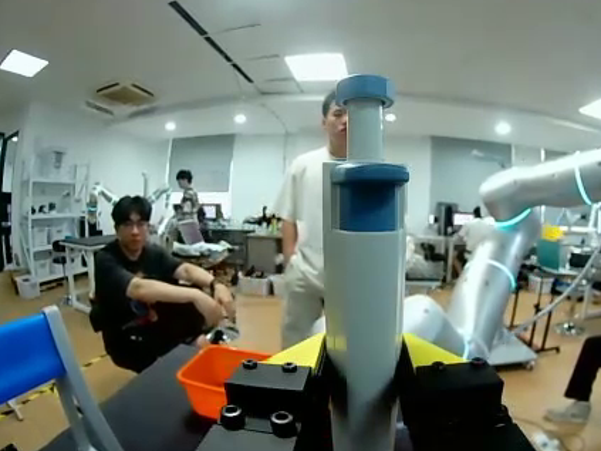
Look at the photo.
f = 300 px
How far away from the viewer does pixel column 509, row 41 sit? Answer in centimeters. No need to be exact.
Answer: 173 cm
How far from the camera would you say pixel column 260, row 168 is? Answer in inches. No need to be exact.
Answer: 218 in
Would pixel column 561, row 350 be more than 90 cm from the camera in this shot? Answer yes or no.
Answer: Yes
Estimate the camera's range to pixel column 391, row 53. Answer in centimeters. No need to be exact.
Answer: 243 cm
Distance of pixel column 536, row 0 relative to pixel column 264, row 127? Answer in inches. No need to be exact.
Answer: 177 in
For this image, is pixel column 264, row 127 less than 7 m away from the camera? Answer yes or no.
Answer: Yes
